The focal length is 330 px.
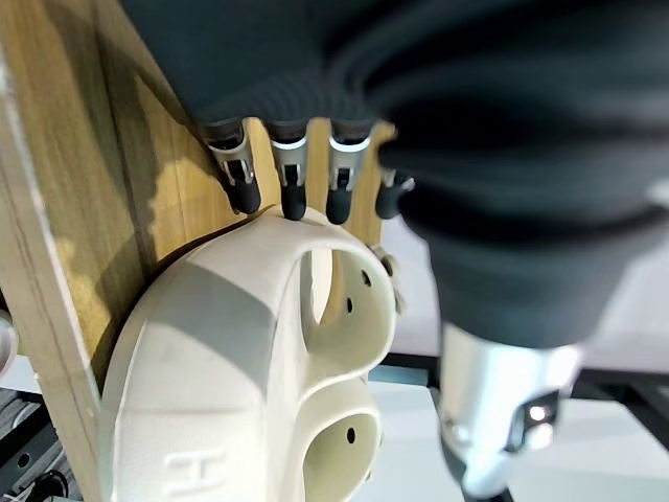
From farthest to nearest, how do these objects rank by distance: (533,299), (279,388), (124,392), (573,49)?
1. (279,388)
2. (124,392)
3. (533,299)
4. (573,49)

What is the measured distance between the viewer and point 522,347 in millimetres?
73

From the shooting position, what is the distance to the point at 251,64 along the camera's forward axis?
0.199ft

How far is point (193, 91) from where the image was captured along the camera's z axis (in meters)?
0.073

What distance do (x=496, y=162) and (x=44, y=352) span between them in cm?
11.1

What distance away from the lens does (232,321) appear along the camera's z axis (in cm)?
9.5

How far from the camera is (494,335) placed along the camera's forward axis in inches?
2.86

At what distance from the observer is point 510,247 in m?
0.055

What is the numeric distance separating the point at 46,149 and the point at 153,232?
0.123ft

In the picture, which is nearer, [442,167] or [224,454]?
[442,167]

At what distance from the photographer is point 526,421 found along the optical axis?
9.0 centimetres

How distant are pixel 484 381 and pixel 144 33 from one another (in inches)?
4.13

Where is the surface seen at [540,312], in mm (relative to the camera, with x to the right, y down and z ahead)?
(39, 8, 64)

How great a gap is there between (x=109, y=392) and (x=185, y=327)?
2.4cm

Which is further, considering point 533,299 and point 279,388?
point 279,388

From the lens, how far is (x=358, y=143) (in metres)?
0.113

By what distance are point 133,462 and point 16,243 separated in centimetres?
5.7

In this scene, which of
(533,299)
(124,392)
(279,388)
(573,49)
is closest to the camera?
(573,49)

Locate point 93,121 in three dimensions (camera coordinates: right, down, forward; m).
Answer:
(-0.057, -0.034, 0.074)

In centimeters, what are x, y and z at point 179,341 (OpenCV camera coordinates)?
(-4.5, 1.9, 8.9)

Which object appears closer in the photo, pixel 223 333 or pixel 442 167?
pixel 442 167

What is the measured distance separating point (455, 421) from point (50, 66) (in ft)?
0.433

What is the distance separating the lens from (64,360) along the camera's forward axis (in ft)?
0.272
